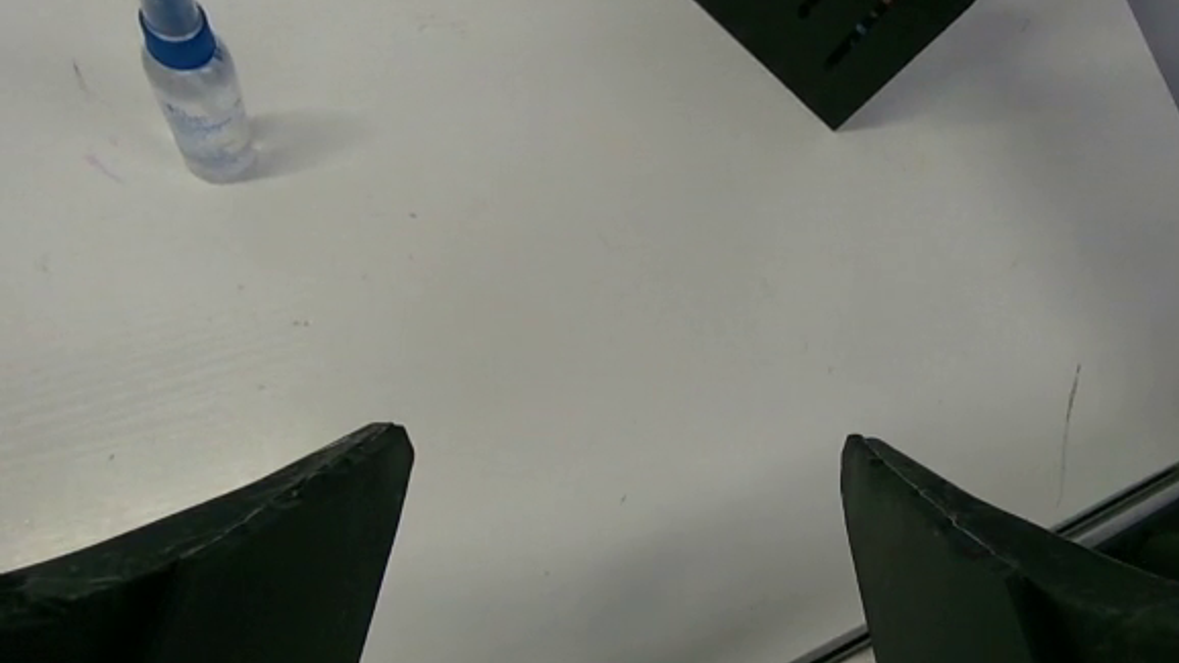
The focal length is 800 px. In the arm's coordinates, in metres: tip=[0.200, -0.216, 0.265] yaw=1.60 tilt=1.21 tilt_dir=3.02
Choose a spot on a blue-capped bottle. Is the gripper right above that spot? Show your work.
Blue-capped bottle: pixel (188, 60)
Spot straight below the gripper: (447, 541)
Gap right in the picture ≈ -0.120 m
Gap up in the picture ≈ 0.163 m
Picture right, in the arm's axes = (cos(yaw), sin(yaw)) = (cos(1.60), sin(1.60)) = (-0.029, 1.000)
Picture up, in the arm's axes = (-sin(yaw), cos(yaw)) = (-1.000, -0.029)
Move = gap right · picture right + gap up · picture up = -0.120 · (-0.029, 1.000) + 0.163 · (-1.000, -0.029) = (-0.160, -0.125) m
Target = tip + move = (0.200, -0.216) + (-0.160, -0.125) = (0.040, -0.341) m
Length of the move = √((-0.160)² + (-0.125)²) = 0.203 m
Lined up (within 0.02 m)? 0.203 ≥ 0.02, so no
